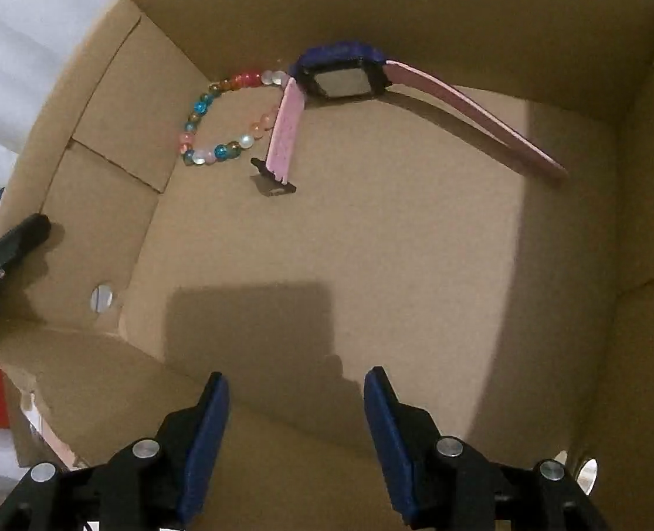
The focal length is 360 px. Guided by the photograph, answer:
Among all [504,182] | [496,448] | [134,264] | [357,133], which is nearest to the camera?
[496,448]

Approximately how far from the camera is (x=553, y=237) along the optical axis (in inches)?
5.56

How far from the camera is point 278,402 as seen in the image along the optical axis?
0.551 ft

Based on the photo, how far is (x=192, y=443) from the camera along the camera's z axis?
0.241ft

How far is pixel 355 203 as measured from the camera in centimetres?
17.7

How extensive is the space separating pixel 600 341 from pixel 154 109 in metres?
0.285

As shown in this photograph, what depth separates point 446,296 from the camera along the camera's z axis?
153 mm

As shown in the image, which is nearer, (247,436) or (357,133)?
(247,436)

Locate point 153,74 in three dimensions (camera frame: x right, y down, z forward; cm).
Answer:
(-11.1, -13.2, 19.8)

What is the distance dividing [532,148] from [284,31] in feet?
0.493

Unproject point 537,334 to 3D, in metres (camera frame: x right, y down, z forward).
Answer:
(0.092, 0.028, 0.135)

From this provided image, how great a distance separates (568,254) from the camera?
137 mm

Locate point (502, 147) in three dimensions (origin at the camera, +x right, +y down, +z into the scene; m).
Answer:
(0.088, -0.059, 0.158)

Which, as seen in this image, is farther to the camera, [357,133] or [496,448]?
[357,133]

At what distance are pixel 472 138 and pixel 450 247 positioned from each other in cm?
5.9

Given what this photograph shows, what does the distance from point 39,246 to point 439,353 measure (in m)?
0.210

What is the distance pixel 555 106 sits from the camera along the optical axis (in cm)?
15.3

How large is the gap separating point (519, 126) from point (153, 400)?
0.224 meters

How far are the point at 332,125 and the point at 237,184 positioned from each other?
2.58 inches

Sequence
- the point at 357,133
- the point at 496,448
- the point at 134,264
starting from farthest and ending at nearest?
the point at 134,264 > the point at 357,133 > the point at 496,448

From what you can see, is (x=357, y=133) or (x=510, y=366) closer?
(x=510, y=366)

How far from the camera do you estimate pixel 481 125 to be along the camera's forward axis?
159 mm

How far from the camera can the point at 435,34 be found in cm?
15.1
